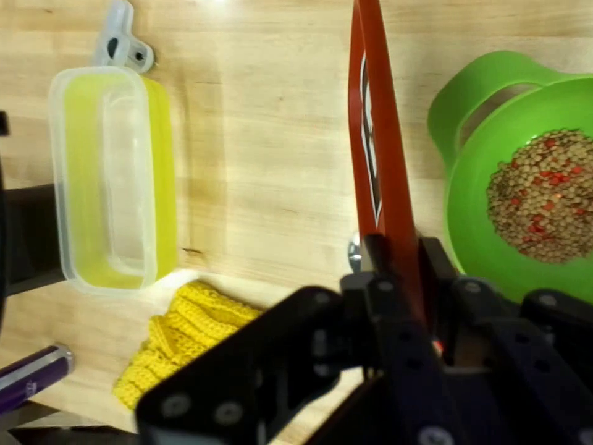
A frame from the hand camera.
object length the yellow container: 0.232 meters.
